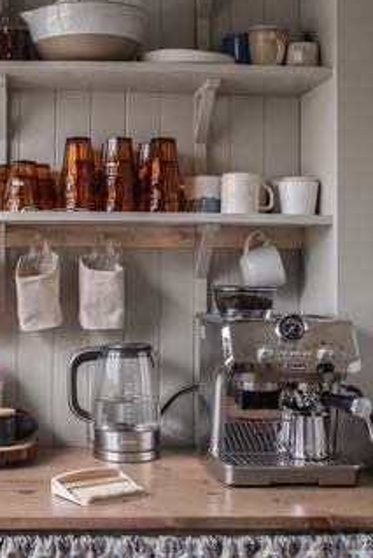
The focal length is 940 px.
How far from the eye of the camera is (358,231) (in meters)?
2.25

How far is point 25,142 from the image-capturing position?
8.16 ft

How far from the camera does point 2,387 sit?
233 cm

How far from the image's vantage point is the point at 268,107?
8.43ft

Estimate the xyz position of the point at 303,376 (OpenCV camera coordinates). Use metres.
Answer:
(0.25, 0.21, 2.03)

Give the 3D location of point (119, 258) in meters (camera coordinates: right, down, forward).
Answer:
(-0.17, -0.05, 2.47)

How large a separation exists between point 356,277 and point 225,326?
0.39 m

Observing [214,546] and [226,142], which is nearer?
[214,546]

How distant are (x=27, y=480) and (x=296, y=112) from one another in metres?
1.23

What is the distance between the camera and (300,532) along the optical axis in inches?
66.3

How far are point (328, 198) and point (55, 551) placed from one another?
3.69 feet

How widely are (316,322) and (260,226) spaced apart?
441 millimetres

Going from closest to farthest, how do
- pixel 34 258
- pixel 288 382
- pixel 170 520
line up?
pixel 170 520 < pixel 288 382 < pixel 34 258

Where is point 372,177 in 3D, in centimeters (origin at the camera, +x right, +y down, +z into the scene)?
(43, -23, 226)

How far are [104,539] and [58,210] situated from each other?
0.91 metres

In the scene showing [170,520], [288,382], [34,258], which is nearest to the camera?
[170,520]

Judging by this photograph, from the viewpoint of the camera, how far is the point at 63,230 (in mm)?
2435

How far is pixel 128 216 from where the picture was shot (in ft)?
7.26

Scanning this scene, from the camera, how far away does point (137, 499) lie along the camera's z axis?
178 centimetres

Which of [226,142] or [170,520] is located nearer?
[170,520]

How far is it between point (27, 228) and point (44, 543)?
39.1 inches

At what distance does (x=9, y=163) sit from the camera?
239 cm
